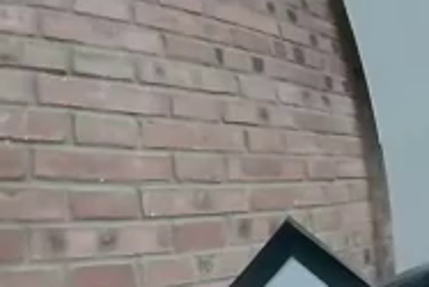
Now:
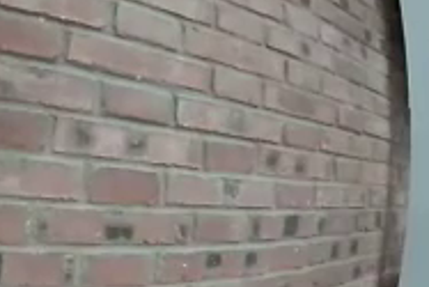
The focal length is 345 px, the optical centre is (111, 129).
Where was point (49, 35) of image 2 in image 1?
[15, 156]
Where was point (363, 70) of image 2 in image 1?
[328, 117]
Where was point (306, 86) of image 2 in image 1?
[269, 149]
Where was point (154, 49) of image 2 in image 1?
[114, 150]
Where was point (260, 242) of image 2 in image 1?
out of view
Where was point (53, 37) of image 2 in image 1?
[19, 157]
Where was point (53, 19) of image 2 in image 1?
[17, 140]
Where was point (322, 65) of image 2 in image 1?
[283, 125]
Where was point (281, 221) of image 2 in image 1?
hidden
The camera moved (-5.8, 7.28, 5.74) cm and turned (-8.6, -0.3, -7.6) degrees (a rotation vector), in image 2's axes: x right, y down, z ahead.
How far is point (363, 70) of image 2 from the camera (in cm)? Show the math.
Same point in image 1: (328, 117)
Lens distortion: too large to triangulate
Estimated depth ≈ 78.4 cm
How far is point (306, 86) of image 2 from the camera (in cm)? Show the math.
Same point in image 1: (269, 149)
Lens distortion: too large to triangulate
Estimated depth ≈ 67.5 cm
